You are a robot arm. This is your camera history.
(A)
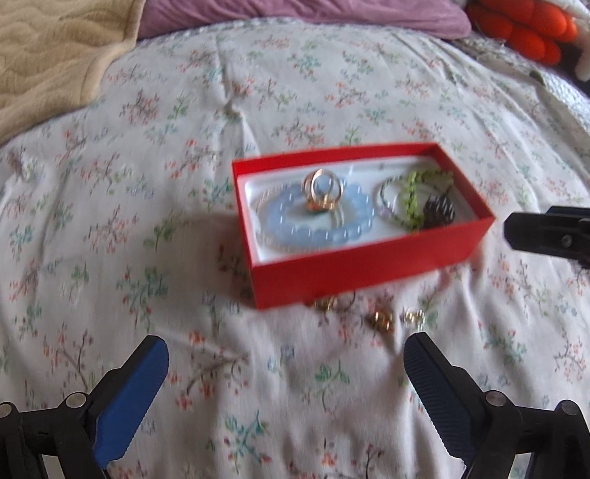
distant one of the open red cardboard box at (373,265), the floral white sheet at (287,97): the floral white sheet
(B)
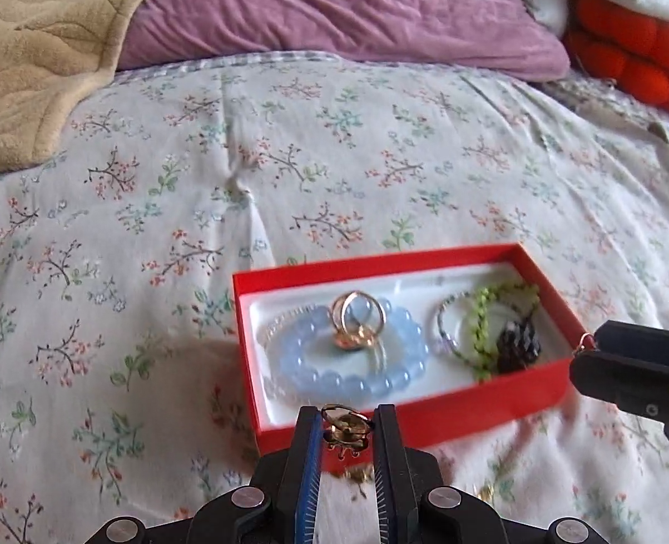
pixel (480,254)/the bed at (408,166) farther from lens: the bed at (408,166)
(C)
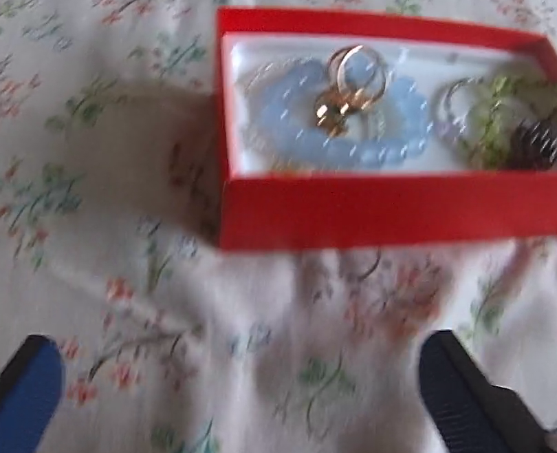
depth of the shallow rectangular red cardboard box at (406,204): 7.4 in
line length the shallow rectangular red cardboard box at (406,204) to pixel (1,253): 6.6 in
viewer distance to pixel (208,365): 7.4 in
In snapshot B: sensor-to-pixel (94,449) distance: 6.9 in
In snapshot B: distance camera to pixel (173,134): 14.2 in
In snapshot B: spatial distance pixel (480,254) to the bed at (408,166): 6.7 in
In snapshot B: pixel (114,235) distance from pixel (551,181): 17.0 in
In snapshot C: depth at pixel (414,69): 9.1 in
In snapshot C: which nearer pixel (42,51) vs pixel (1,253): pixel (1,253)
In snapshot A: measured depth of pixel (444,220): 7.4 in
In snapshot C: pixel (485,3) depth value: 12.3 in
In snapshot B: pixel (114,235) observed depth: 11.4 in
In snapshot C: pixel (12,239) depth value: 7.7 in
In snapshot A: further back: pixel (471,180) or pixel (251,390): pixel (471,180)
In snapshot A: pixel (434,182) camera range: 8.9 in
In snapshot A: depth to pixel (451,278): 8.4 in
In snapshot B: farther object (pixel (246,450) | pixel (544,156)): pixel (544,156)
